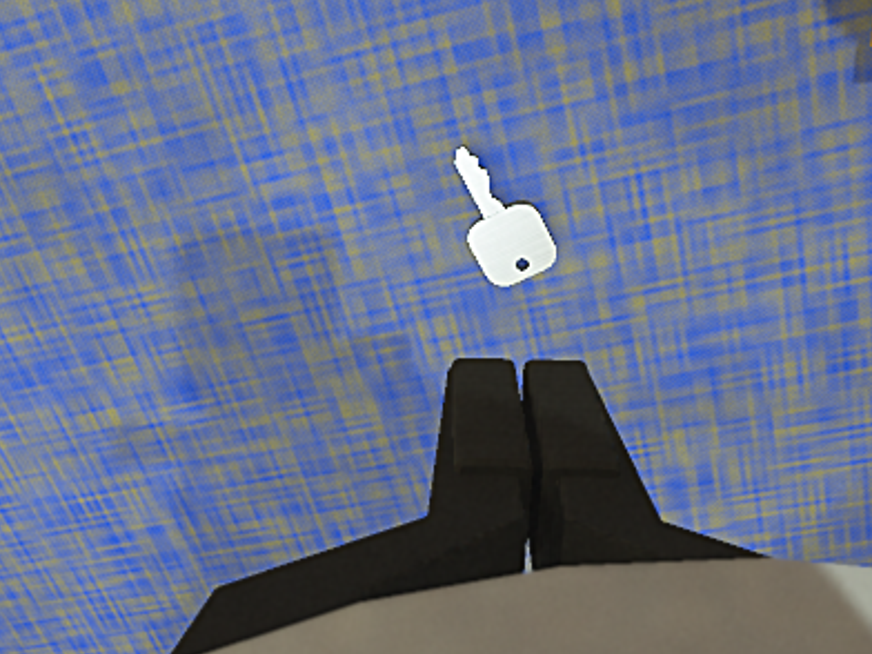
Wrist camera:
the point at (795,281) lateral side relative to the gripper: Right
gripper advance to level with the key: 13.1 centimetres
